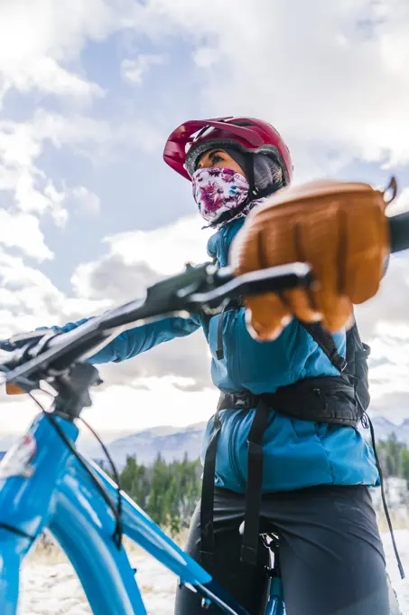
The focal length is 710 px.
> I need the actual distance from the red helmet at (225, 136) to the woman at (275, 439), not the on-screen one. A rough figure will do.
79 cm
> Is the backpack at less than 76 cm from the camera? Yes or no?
no
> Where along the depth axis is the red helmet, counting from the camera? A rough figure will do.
180 cm
